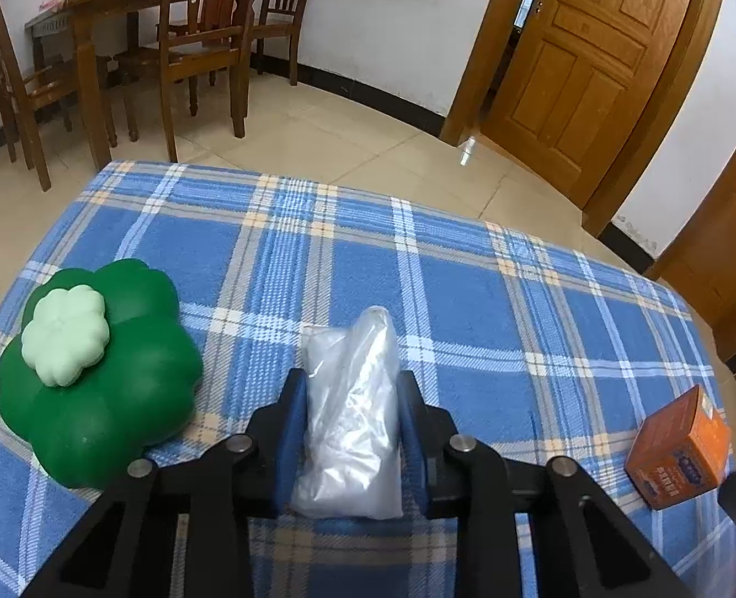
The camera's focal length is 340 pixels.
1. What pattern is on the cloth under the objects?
It's a plaid pattern, with white, tan and light blue stripes crossing on blue.
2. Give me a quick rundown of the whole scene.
A black two-finger gripper is positioned around a clear plastic-wrapped item on a cloth-covered surface. A green scalloped object sits to the left and a small orange box to the right. Behind are wooden chairs, a tiled floor and a wooden door.
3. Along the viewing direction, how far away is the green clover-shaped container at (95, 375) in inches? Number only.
3.3
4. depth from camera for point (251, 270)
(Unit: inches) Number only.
6.2
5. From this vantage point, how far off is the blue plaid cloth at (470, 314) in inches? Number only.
6.7
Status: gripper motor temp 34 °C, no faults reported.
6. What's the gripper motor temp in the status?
The gripper motor is at 34 °C.
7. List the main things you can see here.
Gripper fingers, a plastic-wrapped item, a green scalloped object, an orange box, a blue cloth, wooden chairs and a wooden door.
